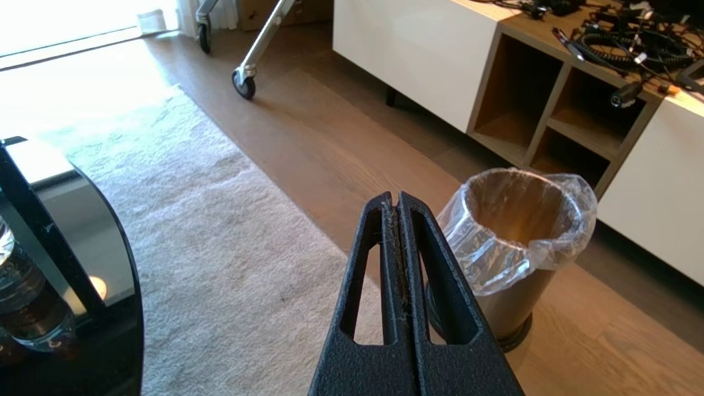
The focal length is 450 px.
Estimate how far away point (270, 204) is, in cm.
115.0
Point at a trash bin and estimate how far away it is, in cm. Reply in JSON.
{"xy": [518, 215], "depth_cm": 85.1}
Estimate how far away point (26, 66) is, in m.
1.557
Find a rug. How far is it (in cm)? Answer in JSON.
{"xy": [238, 261], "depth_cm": 101.7}
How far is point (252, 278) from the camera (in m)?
0.986
